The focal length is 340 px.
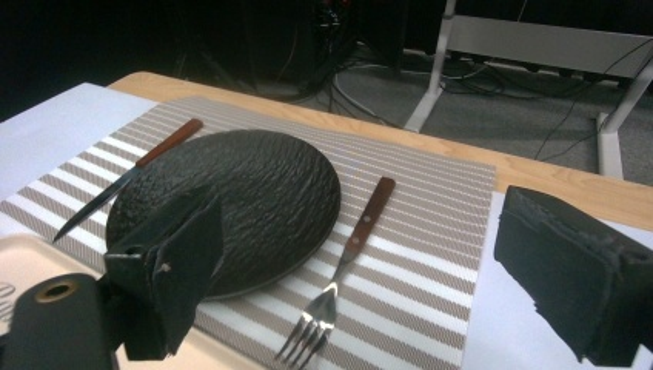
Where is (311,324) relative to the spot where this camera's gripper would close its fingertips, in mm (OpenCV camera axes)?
(-19, 95, 130)

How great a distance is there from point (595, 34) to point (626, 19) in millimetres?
400

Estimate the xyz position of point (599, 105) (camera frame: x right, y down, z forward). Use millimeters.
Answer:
(1321, -381, 1602)

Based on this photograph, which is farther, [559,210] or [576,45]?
[576,45]

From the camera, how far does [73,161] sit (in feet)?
1.28

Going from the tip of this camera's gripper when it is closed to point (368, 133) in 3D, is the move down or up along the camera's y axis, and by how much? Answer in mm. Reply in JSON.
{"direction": "up", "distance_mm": 75}

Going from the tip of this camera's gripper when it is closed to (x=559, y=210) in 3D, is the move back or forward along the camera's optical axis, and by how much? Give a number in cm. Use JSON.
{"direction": "back", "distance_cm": 3.6}

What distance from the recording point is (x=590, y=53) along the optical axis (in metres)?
1.29

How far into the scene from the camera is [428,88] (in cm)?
177.5

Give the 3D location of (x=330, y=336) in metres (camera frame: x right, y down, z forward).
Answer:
(0.003, 0.108, 0.236)

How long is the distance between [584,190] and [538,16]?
5.096 feet

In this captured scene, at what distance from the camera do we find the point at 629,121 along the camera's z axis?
4.947 feet

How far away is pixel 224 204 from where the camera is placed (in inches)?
12.67

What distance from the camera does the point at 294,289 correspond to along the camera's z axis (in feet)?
0.86

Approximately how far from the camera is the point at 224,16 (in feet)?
4.45

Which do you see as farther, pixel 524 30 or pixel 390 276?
pixel 524 30

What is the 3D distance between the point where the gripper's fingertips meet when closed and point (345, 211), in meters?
0.21

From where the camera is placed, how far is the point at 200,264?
79mm

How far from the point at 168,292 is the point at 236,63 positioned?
1.59m

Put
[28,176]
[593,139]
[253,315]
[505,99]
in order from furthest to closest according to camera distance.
[505,99]
[593,139]
[28,176]
[253,315]

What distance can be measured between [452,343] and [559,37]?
60.15 inches

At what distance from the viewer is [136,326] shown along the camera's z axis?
0.211 feet

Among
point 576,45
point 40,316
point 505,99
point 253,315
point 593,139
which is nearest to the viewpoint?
point 40,316

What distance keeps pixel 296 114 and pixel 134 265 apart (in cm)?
44.4

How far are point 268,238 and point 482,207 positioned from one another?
0.20 m

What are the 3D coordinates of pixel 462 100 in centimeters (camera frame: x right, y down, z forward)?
(68.5, -41.9, 167.1)

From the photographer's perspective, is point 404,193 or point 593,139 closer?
point 404,193
